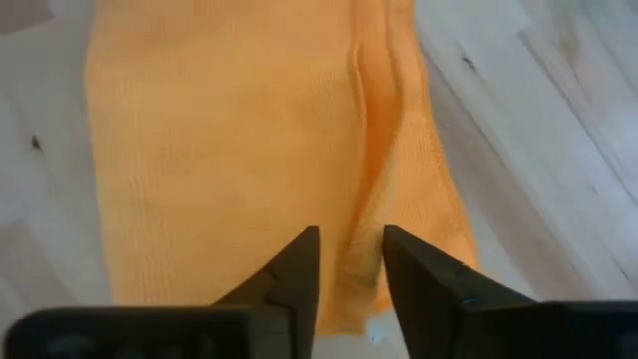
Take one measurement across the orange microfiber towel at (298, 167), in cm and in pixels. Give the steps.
Real span ≈ 17.1 cm
Endpoints: (97, 167), (446, 167)
Span in the image = 446 - 97 = 349 px
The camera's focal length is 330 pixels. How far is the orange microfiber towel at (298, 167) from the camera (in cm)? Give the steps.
Depth = focal length × real span / span in the image = 330 × 17.1 / 349 = 16.2 cm
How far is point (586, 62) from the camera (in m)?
0.235
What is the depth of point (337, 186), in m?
0.161
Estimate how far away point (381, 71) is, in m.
0.180
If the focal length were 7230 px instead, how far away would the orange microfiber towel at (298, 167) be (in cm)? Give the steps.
Depth = focal length × real span / span in the image = 7230 × 17.1 / 349 = 354.2 cm
